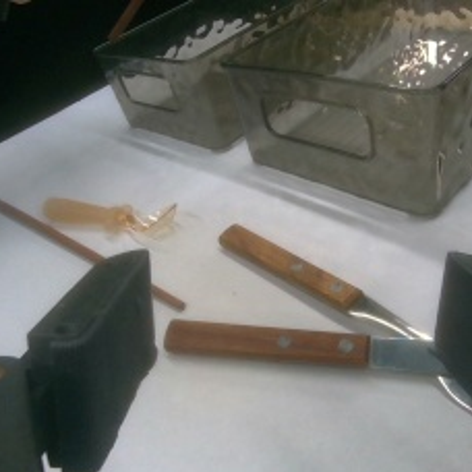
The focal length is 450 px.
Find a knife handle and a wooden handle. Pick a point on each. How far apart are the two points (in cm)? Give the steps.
Knife handle: pixel (195, 336), depth ≈ 21.5 cm
Wooden handle: pixel (237, 239), depth ≈ 26.5 cm
Difference in the image plane ≈ 5.1 cm
Depth difference = 26.5 - 21.5 = 5.0 cm
Straight-line distance = sqrt(difference in the image plane^2 + depth difference^2) = sqrt(5.1^2 + 5.0^2) = 7.1 cm
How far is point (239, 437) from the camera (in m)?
0.184
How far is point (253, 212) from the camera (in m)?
0.295
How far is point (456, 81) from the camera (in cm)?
20.5
